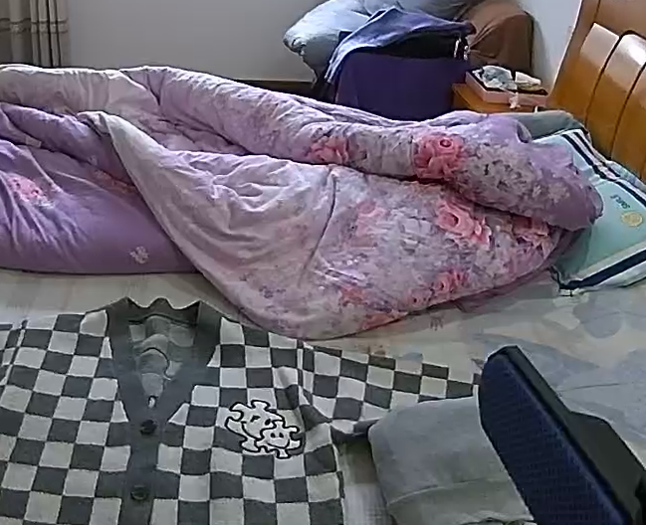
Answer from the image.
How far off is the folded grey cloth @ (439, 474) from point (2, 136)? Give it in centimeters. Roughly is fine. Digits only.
133

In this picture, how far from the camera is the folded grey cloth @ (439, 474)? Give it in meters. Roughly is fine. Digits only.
0.80

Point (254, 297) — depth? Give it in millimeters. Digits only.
1157

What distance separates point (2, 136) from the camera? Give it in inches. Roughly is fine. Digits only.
56

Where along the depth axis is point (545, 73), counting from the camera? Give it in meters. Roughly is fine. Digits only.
2.43

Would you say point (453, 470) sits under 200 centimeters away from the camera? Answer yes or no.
Yes.

